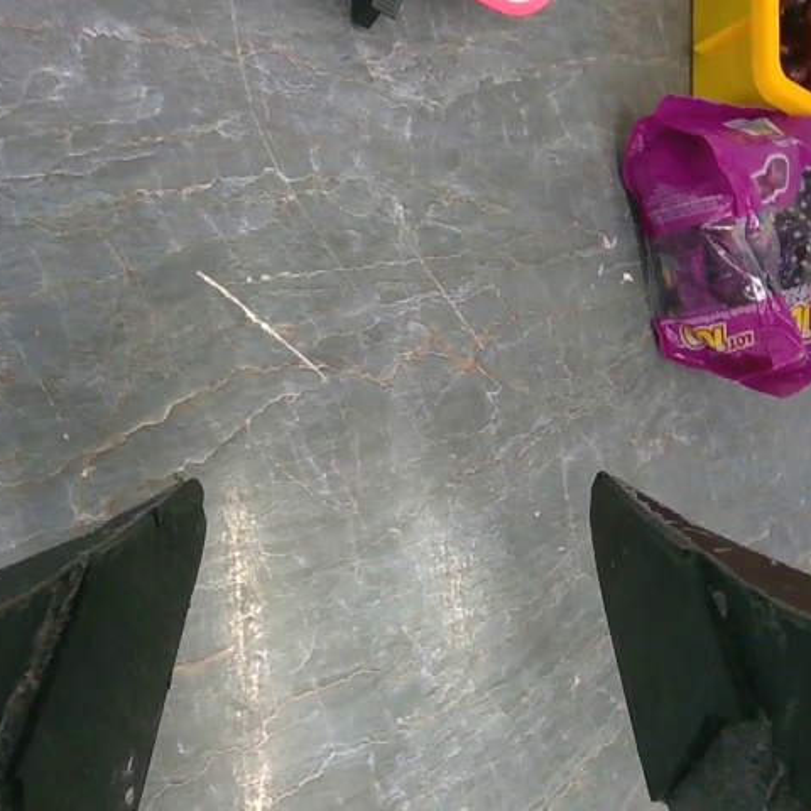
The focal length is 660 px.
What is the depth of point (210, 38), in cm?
26.8
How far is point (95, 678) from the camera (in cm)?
9.6
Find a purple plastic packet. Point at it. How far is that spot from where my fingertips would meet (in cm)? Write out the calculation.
Where the fingertips would meet: pixel (393, 494), depth ≈ 14.9 cm
Purple plastic packet: pixel (759, 274), depth ≈ 35.8 cm
Ahead = object depth − fingertip depth = 35.8 − 14.9 = 20.9 cm
Right of the fingertips ≈ 19.6 cm
Down from the fingertips ≈ -9.2 cm
Distance = √(ahead² + right² + down²) = √(20.9² + 19.6² + (-9.2)²) = 30.1 cm
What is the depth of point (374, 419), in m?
0.301
